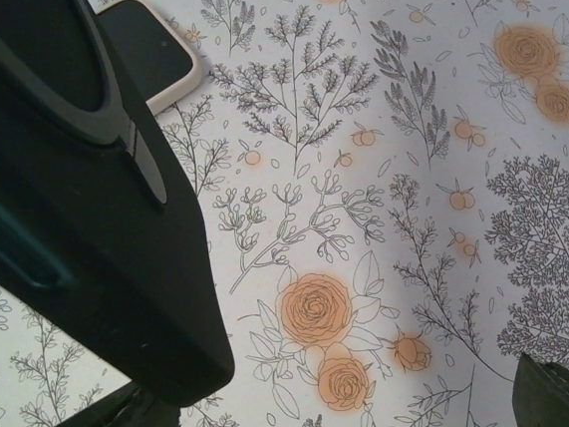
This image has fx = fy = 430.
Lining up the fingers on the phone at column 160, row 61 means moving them 4.7 inches left and 2.3 inches up.
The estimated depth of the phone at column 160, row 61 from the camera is 10.0 inches.
